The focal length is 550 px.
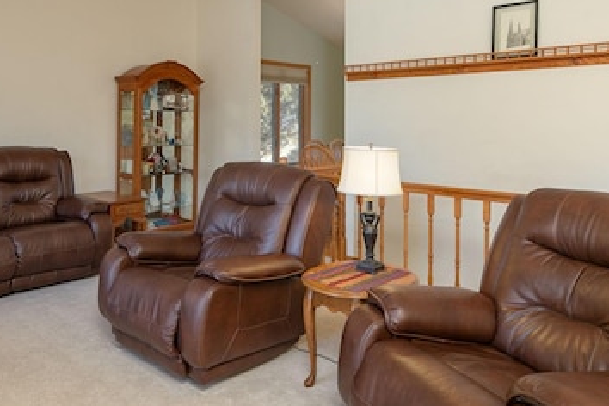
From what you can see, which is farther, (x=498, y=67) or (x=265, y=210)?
(x=498, y=67)

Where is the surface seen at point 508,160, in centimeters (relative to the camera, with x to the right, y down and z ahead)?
(137, -30, 393)

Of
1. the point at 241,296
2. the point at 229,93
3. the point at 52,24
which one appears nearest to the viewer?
the point at 241,296

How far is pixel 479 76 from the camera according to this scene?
399 cm

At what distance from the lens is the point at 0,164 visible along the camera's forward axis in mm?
3983

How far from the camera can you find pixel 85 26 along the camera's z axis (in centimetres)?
490

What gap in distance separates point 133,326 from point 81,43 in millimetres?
3314

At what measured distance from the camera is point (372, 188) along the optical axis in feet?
8.65

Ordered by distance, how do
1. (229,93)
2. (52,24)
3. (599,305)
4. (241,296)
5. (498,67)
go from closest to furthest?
(599,305)
(241,296)
(498,67)
(52,24)
(229,93)

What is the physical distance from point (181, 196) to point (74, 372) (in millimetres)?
3105

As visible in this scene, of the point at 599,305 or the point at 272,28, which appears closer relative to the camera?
the point at 599,305

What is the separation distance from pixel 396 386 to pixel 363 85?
126 inches

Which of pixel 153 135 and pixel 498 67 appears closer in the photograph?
pixel 498 67

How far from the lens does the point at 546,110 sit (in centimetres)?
374

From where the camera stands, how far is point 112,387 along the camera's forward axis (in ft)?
8.42

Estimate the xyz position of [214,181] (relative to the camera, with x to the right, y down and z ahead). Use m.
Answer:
(-0.57, -0.14, 3.37)

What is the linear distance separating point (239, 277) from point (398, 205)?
219 centimetres

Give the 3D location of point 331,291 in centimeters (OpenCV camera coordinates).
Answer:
(10, 38, 245)

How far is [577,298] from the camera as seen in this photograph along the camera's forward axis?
6.82 ft

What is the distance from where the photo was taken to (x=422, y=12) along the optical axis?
422cm

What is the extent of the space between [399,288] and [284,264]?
68 centimetres

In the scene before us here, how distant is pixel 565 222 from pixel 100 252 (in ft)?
10.6

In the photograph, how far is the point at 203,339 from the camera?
8.08 feet
